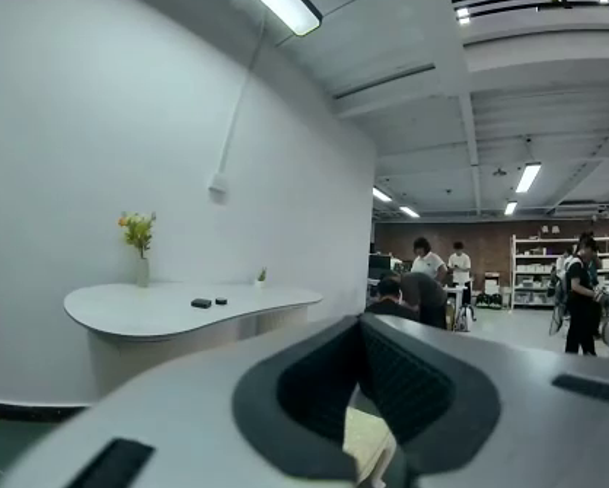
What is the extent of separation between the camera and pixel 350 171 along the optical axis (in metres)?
2.204

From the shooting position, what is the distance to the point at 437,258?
96.74 inches

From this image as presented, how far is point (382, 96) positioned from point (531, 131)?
1.884 meters

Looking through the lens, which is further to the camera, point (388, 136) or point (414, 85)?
point (388, 136)

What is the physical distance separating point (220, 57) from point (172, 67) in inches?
13.13

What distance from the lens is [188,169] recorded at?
1.138m

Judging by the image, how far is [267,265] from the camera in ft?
5.144

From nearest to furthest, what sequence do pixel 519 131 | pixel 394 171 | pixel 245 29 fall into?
1. pixel 245 29
2. pixel 519 131
3. pixel 394 171

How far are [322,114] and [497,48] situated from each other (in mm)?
1539

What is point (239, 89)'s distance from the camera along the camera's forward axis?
4.105 ft

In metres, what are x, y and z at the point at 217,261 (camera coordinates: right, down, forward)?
(-0.509, 0.108, 1.313)

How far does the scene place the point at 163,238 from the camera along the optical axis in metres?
1.092

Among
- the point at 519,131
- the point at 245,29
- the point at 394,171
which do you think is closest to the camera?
the point at 245,29

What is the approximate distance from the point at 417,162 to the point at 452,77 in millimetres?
1910

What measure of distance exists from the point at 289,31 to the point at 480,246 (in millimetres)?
5004

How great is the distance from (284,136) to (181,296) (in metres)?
1.264

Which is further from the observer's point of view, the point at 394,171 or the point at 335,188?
the point at 394,171

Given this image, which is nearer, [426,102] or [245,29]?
[245,29]

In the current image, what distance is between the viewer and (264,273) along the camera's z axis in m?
1.361

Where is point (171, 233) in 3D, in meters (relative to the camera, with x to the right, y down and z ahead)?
(-0.696, -0.038, 1.116)

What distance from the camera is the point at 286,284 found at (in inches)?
67.10

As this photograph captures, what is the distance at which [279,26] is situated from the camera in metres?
1.171

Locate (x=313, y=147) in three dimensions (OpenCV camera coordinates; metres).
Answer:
(0.060, -0.826, 1.793)
